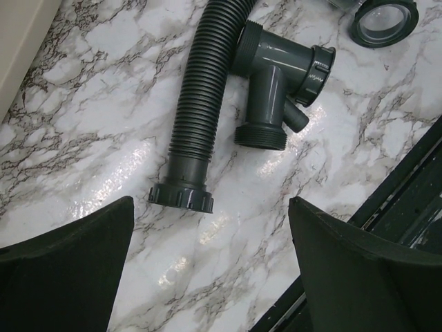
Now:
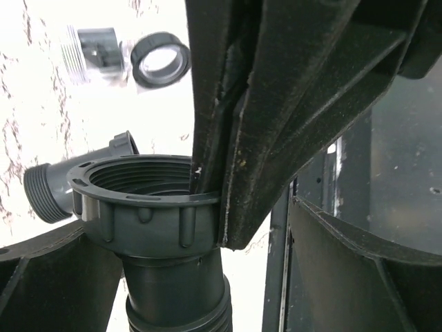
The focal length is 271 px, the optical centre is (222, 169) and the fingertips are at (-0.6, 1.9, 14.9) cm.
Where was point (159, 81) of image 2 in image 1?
[367, 39]
